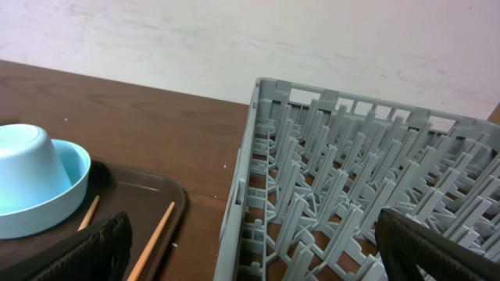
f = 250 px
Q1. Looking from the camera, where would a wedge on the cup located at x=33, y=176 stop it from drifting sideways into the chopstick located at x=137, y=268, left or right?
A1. Right.

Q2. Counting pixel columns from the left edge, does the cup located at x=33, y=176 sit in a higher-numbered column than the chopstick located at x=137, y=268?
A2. No.

